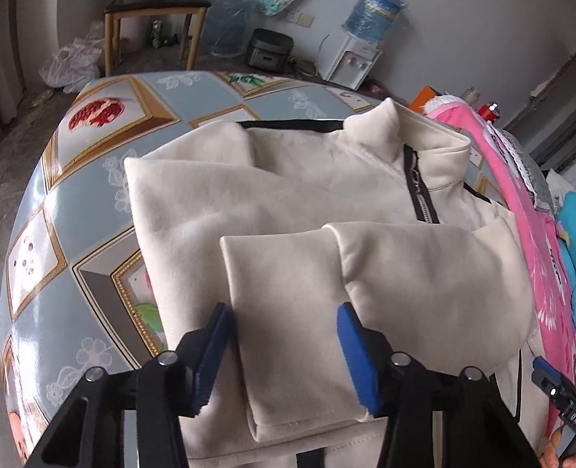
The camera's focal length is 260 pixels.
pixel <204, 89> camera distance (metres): 0.243
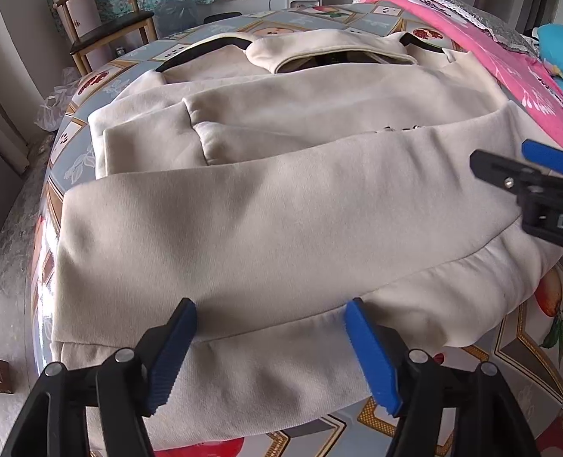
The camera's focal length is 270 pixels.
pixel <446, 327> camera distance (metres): 0.112
